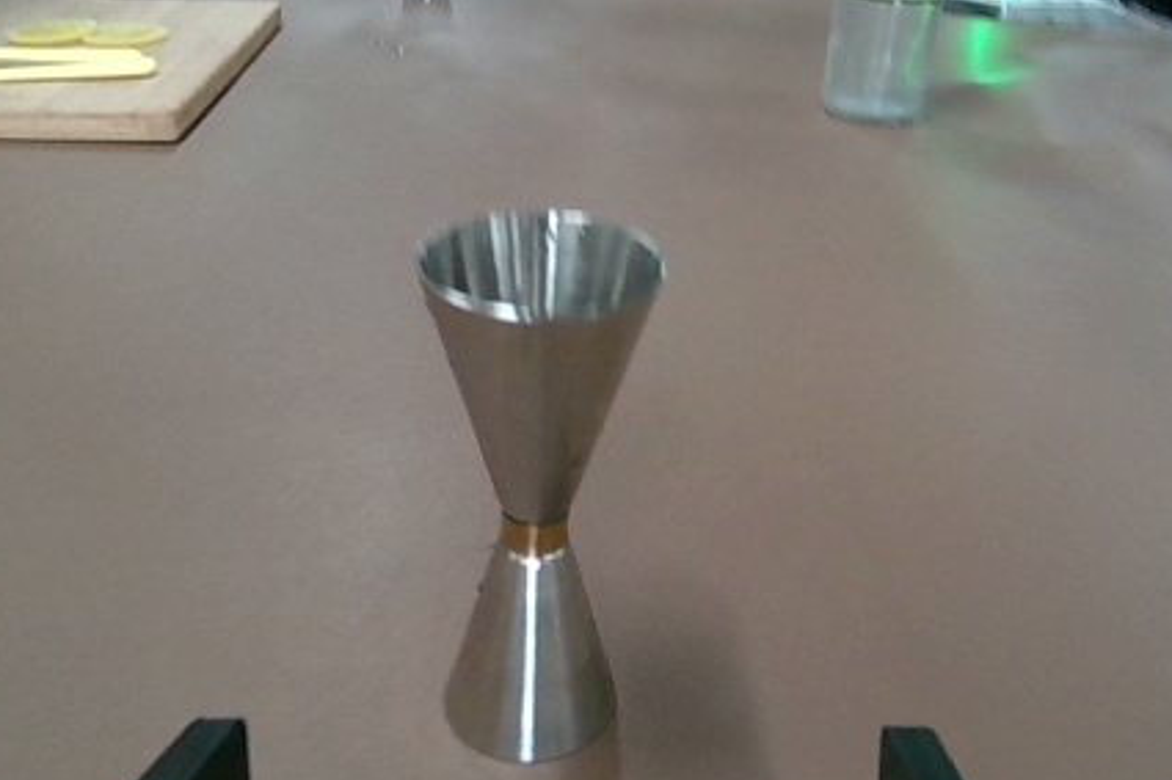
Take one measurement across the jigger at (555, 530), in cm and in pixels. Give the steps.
Actual span ≈ 12.4 cm
Endpoints: (536, 211), (569, 756)
Apparent span = √((569 - 536)² + (756 - 211)²) = 546 px
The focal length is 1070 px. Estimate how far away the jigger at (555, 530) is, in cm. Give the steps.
Distance = focal length × actual span / apparent span = 1070 × 12.4 / 546 = 24.3 cm
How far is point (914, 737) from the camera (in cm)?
14.2
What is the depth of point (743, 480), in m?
0.346
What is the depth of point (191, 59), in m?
0.697
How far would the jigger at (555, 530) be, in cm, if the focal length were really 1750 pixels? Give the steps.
Distance = focal length × actual span / apparent span = 1750 × 12.4 / 546 = 39.7 cm
